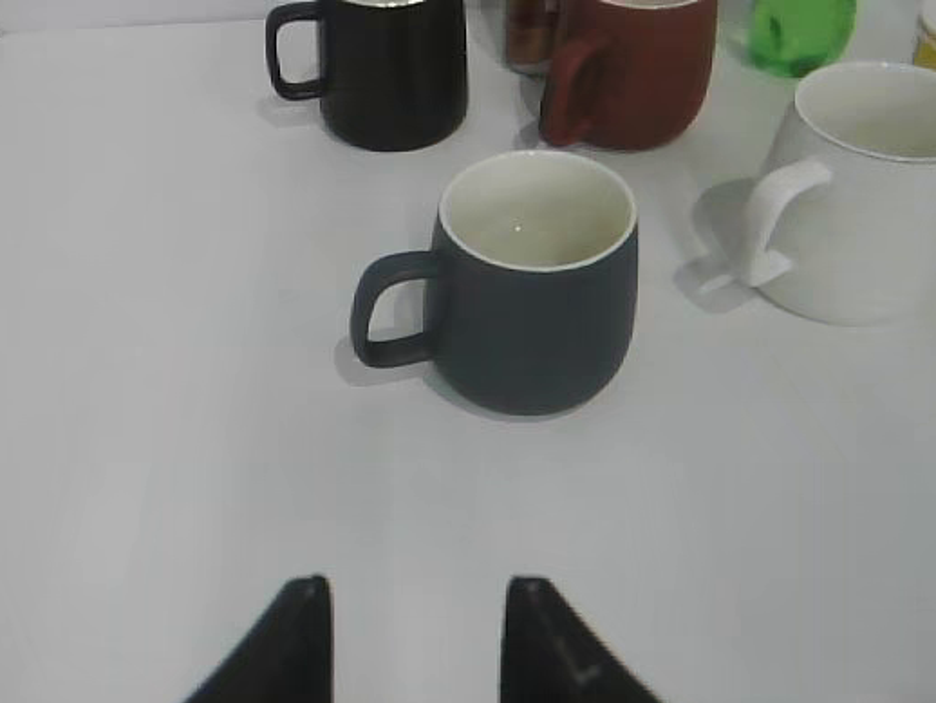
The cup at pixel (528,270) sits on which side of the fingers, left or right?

Hmm, right.

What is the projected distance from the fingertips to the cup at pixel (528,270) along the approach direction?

213 mm forward.

